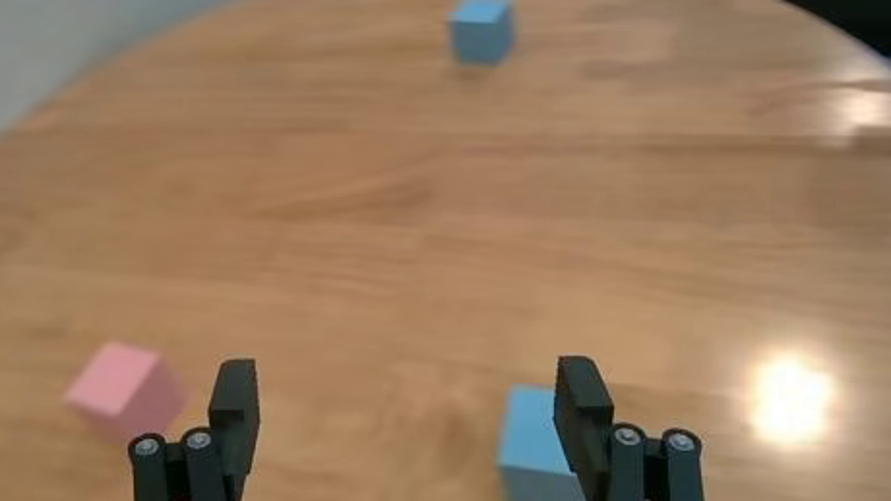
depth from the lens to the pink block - 300 millimetres
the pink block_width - 41 millimetres
